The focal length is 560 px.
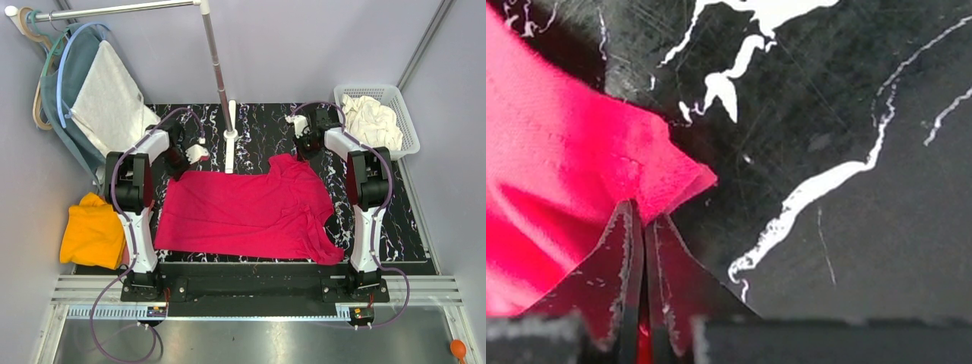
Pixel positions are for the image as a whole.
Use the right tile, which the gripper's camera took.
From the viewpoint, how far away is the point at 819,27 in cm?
14.0

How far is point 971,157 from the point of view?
15.4 centimetres

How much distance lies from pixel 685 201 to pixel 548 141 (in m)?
0.041

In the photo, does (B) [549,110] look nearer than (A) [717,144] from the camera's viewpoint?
Yes

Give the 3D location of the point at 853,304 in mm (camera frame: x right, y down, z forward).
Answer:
(35, 35, 169)

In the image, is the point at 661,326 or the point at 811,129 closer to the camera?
the point at 661,326

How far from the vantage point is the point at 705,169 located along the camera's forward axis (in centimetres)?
14.9

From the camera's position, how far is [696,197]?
15.4cm

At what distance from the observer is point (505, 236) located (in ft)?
0.461

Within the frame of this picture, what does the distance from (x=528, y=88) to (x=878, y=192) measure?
9.5cm

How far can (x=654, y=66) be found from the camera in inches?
5.56

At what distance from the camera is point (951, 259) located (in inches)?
6.49

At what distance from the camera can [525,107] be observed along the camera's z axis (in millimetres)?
129

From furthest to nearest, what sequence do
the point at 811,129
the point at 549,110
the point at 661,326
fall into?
the point at 811,129 > the point at 549,110 > the point at 661,326

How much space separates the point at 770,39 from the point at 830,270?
67 mm

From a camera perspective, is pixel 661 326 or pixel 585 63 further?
pixel 585 63

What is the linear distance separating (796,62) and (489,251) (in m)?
0.092

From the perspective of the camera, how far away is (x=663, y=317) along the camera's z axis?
0.260 feet

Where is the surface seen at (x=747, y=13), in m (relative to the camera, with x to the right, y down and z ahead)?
(0.005, -0.041, 0.138)

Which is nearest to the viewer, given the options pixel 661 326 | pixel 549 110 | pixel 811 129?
pixel 661 326

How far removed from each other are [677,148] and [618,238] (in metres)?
0.040

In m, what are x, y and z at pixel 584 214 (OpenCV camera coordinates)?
(-0.036, 0.008, 0.137)
